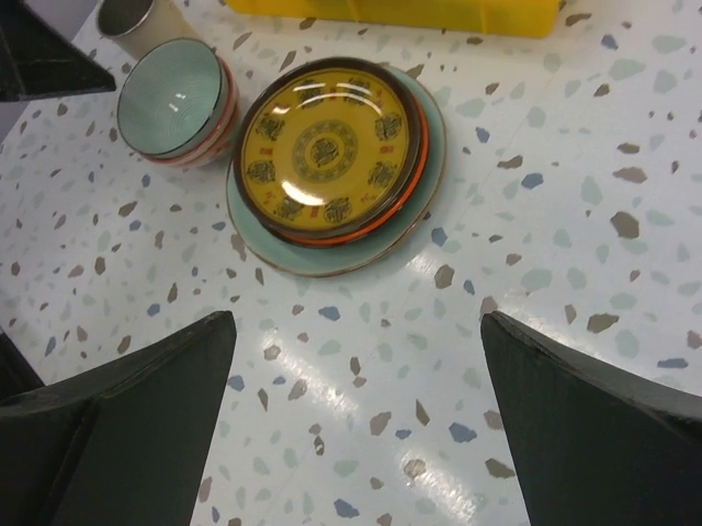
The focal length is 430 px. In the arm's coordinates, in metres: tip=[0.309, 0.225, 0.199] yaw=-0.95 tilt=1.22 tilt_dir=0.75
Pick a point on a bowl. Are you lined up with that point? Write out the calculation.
Bowl: pixel (173, 98)
Spot straight below the gripper: (444, 368)
Gap right in the picture ~ -0.225 m
Gap up in the picture ~ 0.249 m
Picture right, in the arm's axes = (cos(yaw), sin(yaw)) = (cos(-0.95), sin(-0.95)) = (0.582, -0.813)
Picture up, in the arm's axes = (-sin(yaw), cos(yaw)) = (0.813, 0.582)
Move = gap right * picture right + gap up * picture up = -0.225 * (0.582, -0.813) + 0.249 * (0.813, 0.582) = (0.071, 0.328) m
Target = tip + move = (0.309, 0.225) + (0.071, 0.328) = (0.380, 0.553) m
Distance to move = sqrt(0.071**2 + 0.328**2) = 0.336 m
Lined up (within 0.02 m)? 0.336 >= 0.02, so no
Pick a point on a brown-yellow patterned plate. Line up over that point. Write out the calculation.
Brown-yellow patterned plate: pixel (327, 152)
Spot straight below the gripper: (444, 368)
Gap right in the picture ~ -0.073 m
Gap up in the picture ~ 0.165 m
Picture right, in the arm's axes = (cos(yaw), sin(yaw)) = (cos(-0.95), sin(-0.95)) = (0.582, -0.813)
Picture up, in the arm's axes = (-sin(yaw), cos(yaw)) = (0.813, 0.582)
Move = gap right * picture right + gap up * picture up = -0.073 * (0.582, -0.813) + 0.165 * (0.813, 0.582) = (0.092, 0.155) m
Target = tip + move = (0.309, 0.225) + (0.092, 0.155) = (0.401, 0.380) m
Distance to move = sqrt(0.092**2 + 0.155**2) = 0.180 m
Lined up to begin with (within 0.02 m)? 0.180 >= 0.02, so no
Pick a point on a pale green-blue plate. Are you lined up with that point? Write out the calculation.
Pale green-blue plate: pixel (289, 258)
Spot straight below the gripper: (444, 368)
Gap right in the picture ~ -0.116 m
Gap up in the picture ~ 0.090 m
Picture right, in the arm's axes = (cos(yaw), sin(yaw)) = (cos(-0.95), sin(-0.95)) = (0.582, -0.813)
Picture up, in the arm's axes = (-sin(yaw), cos(yaw)) = (0.813, 0.582)
Move = gap right * picture right + gap up * picture up = -0.116 * (0.582, -0.813) + 0.090 * (0.813, 0.582) = (0.006, 0.147) m
Target = tip + move = (0.309, 0.225) + (0.006, 0.147) = (0.315, 0.372) m
Distance to move = sqrt(0.006**2 + 0.147**2) = 0.147 m
Lined up (within 0.02 m)? 0.147 >= 0.02, so no
